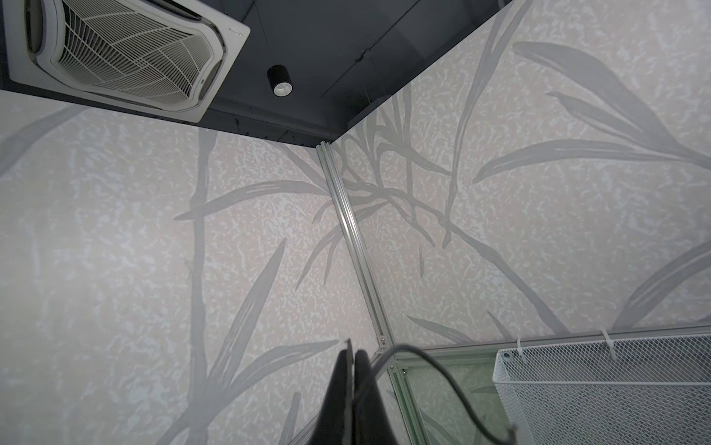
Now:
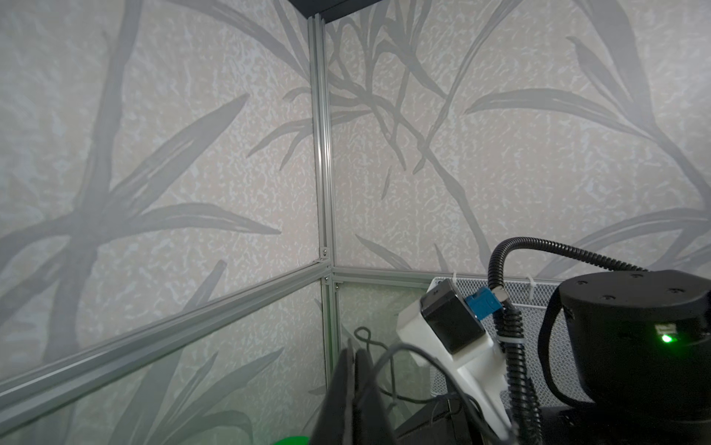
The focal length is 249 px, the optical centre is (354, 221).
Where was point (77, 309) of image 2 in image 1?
out of view
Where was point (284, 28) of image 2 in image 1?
[300, 167]
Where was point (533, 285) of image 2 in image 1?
[611, 343]
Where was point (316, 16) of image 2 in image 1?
[321, 143]
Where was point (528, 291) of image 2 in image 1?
[608, 350]
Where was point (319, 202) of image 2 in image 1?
[365, 294]
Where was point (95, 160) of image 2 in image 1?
[195, 358]
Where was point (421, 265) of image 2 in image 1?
[481, 335]
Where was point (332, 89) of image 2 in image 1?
[350, 192]
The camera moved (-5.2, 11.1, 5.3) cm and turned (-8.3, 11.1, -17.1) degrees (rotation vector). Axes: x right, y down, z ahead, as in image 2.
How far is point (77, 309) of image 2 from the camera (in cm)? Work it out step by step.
In image 1: out of view, so can't triangulate
Depth ~ 25.4 cm
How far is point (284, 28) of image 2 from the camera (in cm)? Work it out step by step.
In image 1: (300, 167)
Lens distortion: small, but non-square pixels can throw off triangulation
Depth ~ 52.6 cm
